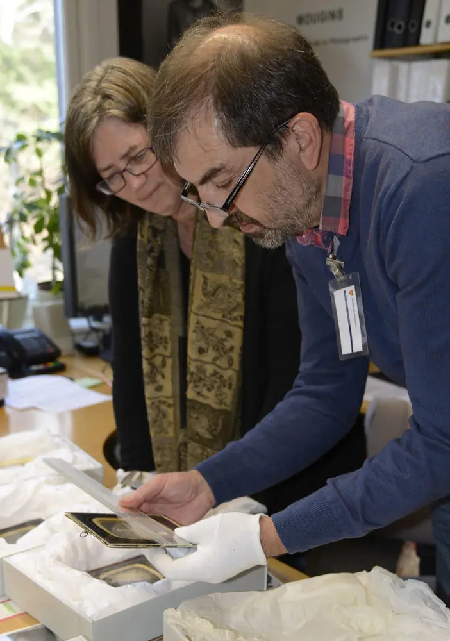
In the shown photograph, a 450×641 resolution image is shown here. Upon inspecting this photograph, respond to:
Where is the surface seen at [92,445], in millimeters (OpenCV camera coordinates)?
(-328, 309, 1674)

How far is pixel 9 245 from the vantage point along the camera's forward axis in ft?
8.37

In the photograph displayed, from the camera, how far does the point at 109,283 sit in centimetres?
175

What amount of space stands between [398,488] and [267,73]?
1.77 feet

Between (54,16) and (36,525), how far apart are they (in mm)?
2335

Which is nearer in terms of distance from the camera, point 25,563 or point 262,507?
point 25,563

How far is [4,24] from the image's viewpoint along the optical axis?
8.70ft

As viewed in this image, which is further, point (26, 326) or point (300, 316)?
point (26, 326)

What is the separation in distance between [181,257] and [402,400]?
2.24ft

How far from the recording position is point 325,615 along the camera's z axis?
0.85 meters

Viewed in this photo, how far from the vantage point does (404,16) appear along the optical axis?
2.46 meters

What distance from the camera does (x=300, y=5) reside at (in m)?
3.12

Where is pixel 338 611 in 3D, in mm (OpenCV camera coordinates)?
(144, 368, 852)

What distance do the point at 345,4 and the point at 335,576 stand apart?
2.68m

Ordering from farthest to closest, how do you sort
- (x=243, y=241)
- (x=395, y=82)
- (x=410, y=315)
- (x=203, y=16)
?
(x=395, y=82) > (x=243, y=241) > (x=203, y=16) > (x=410, y=315)

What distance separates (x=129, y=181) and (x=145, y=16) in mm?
1742

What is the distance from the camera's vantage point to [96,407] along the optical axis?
1.92m

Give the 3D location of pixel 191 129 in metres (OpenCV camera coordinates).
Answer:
(-0.04, -0.24, 0.86)

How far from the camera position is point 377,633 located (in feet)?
2.67

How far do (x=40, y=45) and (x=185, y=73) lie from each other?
7.22 feet

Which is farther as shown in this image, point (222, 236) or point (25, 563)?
point (222, 236)

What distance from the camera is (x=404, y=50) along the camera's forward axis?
2465mm

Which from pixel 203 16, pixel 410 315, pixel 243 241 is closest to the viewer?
pixel 410 315
